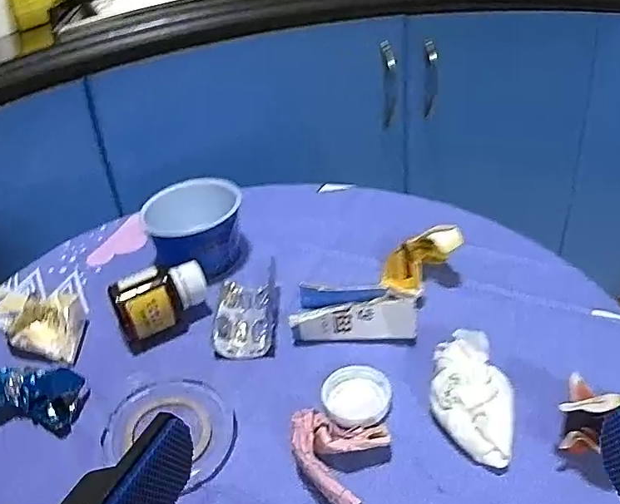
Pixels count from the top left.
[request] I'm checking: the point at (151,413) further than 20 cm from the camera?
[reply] yes
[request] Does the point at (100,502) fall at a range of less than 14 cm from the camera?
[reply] yes
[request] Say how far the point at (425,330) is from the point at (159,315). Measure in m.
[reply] 0.187 m
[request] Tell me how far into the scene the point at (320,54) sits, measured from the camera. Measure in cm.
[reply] 56.4 cm
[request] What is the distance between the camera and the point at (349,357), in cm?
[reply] 33.3 cm
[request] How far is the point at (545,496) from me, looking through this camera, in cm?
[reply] 22.9 cm
